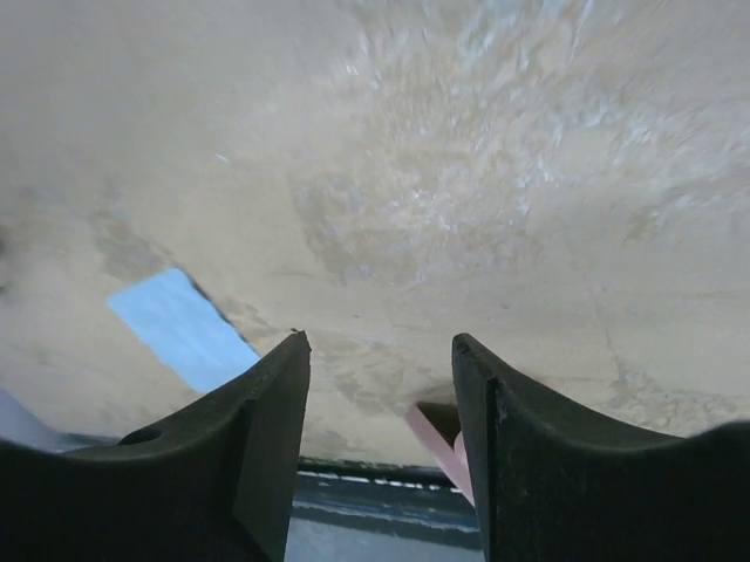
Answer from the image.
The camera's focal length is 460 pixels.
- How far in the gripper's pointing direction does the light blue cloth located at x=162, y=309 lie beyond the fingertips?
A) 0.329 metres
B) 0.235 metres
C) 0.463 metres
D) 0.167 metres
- D)
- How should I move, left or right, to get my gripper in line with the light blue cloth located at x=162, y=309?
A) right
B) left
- B)
